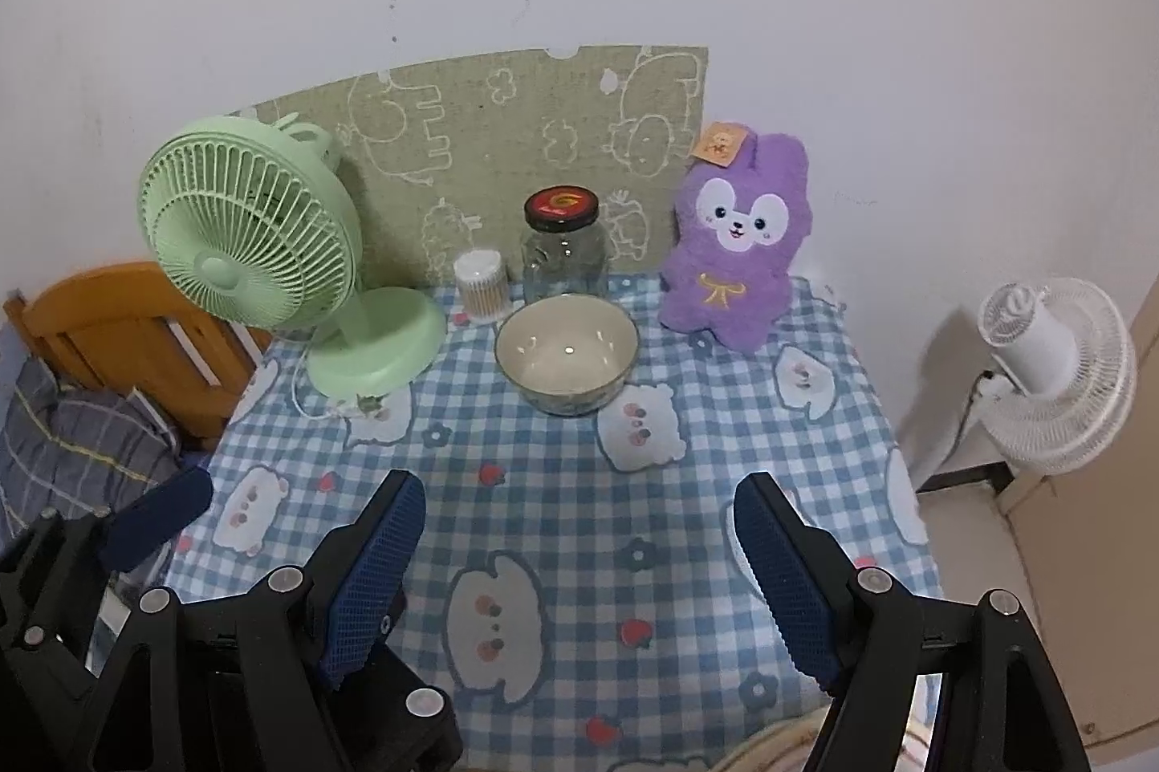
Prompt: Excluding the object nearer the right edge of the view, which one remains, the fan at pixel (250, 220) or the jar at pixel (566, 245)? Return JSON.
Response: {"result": "the fan"}

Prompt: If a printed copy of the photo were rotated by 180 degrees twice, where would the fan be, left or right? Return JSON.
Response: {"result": "left"}

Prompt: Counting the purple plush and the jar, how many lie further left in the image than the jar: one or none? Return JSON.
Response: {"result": "none"}

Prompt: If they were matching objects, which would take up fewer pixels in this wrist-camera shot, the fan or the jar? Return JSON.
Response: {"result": "the jar"}

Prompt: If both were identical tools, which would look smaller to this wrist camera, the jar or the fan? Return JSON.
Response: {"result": "the jar"}

